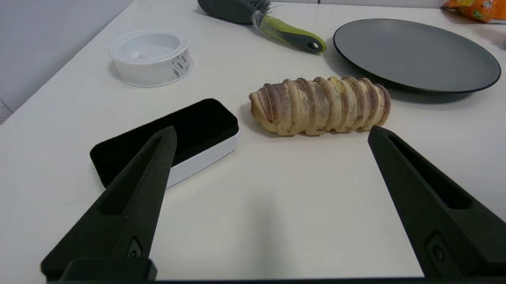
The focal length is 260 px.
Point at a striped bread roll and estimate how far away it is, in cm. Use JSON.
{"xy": [320, 105], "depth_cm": 24.8}
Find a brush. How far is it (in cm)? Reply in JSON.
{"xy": [262, 24], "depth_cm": 42.5}
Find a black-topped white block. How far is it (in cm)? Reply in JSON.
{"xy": [197, 127], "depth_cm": 22.7}
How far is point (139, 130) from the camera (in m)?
0.221
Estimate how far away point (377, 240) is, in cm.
19.2
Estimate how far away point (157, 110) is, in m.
0.297
